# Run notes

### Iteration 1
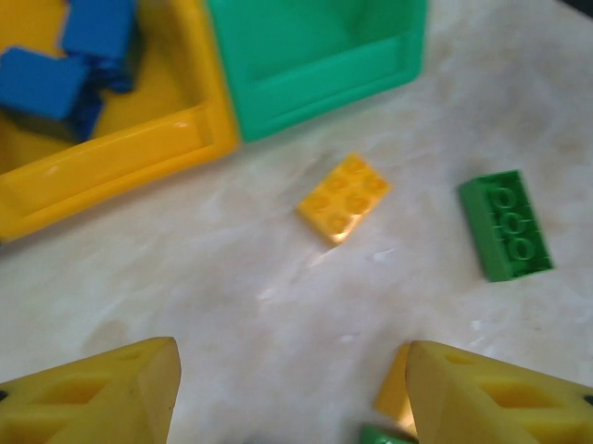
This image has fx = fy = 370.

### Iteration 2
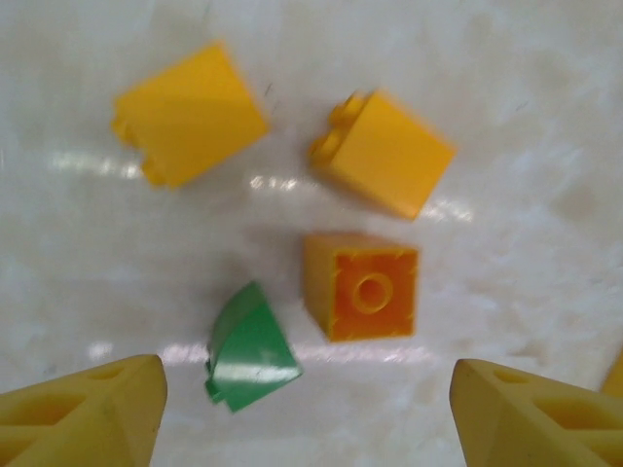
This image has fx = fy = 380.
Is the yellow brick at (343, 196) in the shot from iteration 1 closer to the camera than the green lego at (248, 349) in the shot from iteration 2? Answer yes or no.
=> no
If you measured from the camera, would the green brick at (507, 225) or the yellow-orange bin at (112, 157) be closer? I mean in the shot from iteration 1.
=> the yellow-orange bin
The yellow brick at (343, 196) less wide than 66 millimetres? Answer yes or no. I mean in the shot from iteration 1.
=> yes
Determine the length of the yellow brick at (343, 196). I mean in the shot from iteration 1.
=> ~49 millimetres
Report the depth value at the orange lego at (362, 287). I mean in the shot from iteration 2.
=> ~136 millimetres
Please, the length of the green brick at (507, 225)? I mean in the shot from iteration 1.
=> ~63 millimetres
